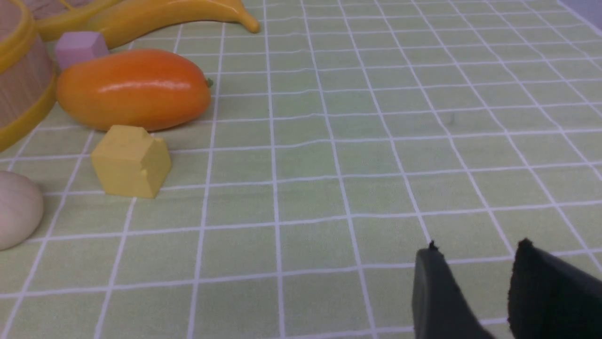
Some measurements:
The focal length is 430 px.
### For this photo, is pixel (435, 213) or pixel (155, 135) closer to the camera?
Pixel (435, 213)

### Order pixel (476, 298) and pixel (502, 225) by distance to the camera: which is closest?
Pixel (476, 298)

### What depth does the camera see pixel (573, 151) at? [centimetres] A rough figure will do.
34 centimeters

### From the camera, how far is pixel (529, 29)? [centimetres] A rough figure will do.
49 centimeters

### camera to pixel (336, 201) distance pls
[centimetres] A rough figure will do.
30 centimeters

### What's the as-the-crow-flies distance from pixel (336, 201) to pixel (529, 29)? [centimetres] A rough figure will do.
36 centimeters

